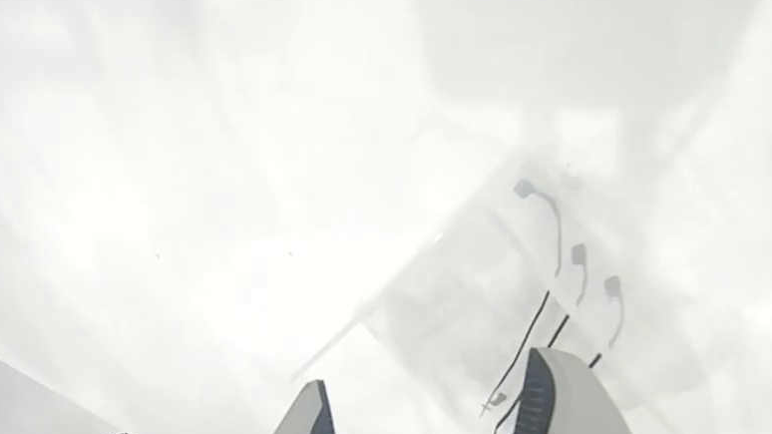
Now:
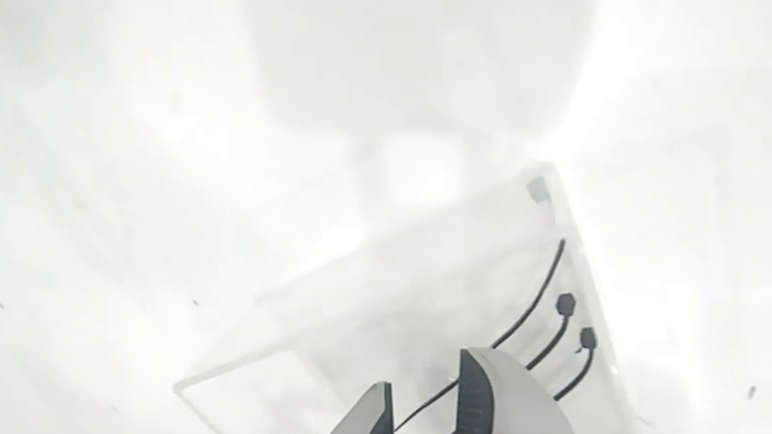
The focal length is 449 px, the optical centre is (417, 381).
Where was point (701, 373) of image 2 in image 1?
[739, 328]
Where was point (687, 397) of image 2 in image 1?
[725, 353]
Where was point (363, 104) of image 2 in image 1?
[421, 74]
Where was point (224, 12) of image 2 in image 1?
[319, 7]
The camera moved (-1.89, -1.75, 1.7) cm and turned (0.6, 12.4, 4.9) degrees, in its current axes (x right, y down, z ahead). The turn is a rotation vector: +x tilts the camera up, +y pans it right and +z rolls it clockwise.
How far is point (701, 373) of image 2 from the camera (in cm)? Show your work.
In image 1: (739, 328)
Lens distortion: small
Without the rotation = (739, 328) rotated by (-0.6, -12.4, -4.9) degrees = (605, 318)
Parallax in x = 605 - 701 = -96 px
Pixels from centre = 605 - 417 = 188 px
Depth = (focal length * move right - pixels from centre * move ahead) / parallax = (449 * (-1.89) - 188 * 1.7) / (-96) = (-848.61 - 319.6) / (-96) = -1168.21 / (-96) = 12.2 cm
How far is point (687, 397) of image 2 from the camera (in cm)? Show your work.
In image 1: (725, 353)
Lens distortion: small
Without the rotation = (725, 353) rotated by (-0.6, -12.4, -4.9) degrees = (596, 341)
Parallax in x = 596 - 687 = -91 px
Pixels from centre = 596 - 417 = 179 px
Depth = (focal length * move right - pixels from centre * move ahead) / parallax = (449 * (-1.89) - 179 * 1.7) / (-91) = (-848.61 - 304.3) / (-91) = -1152.91 / (-91) = 12.7 cm
